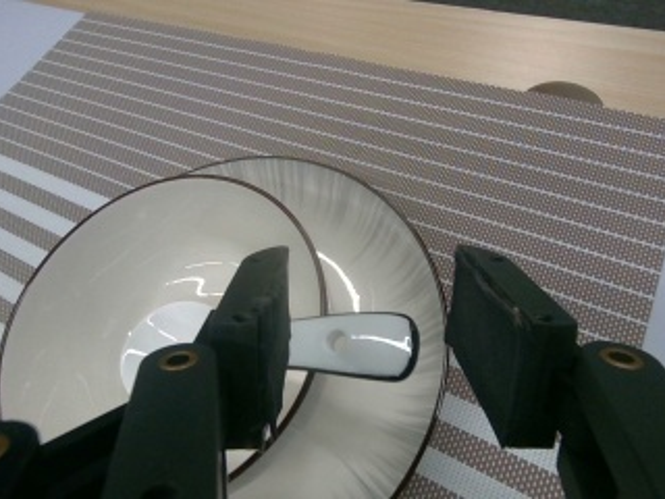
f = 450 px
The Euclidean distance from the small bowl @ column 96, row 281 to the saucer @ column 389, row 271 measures 12.2 centimeters.
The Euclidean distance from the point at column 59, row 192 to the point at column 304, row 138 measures 16.2 centimeters.
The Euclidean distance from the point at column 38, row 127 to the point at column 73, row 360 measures 22.8 centimeters.
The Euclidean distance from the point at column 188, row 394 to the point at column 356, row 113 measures 23.9 centimeters.
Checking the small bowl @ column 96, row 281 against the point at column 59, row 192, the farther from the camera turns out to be the point at column 59, row 192.
